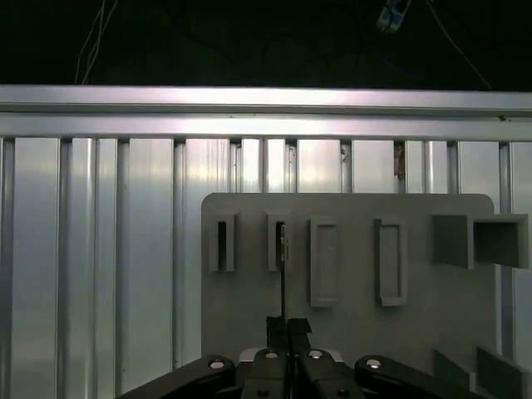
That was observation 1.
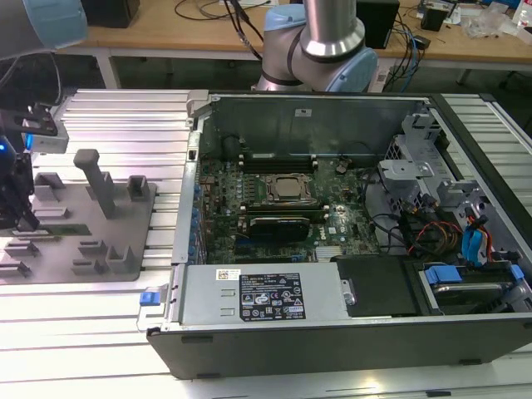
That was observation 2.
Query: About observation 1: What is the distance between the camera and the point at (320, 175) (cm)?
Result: Approximately 24 cm
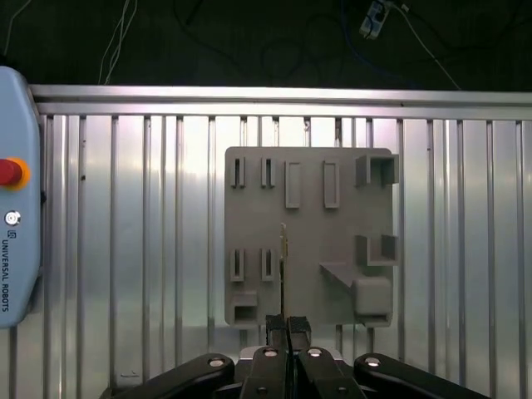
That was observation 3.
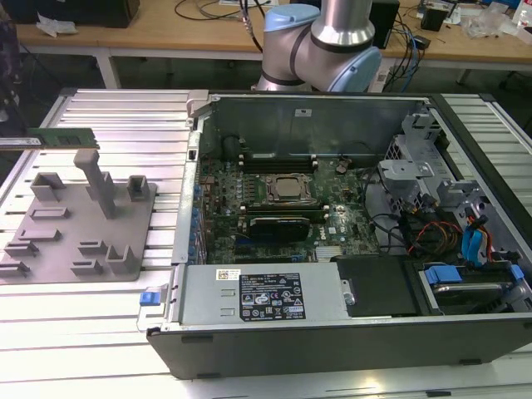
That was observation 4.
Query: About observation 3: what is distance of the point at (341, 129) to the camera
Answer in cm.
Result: Approximately 42 cm
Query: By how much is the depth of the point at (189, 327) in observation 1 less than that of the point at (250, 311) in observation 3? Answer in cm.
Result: 15 cm
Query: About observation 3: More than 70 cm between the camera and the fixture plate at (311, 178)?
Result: No
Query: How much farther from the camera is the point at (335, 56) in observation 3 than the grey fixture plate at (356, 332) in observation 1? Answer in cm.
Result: 104 cm
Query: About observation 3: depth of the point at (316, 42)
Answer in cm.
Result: Approximately 126 cm
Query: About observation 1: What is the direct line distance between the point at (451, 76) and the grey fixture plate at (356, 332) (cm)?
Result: Approximately 117 cm
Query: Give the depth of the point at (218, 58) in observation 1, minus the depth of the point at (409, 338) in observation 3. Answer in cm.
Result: 66 cm
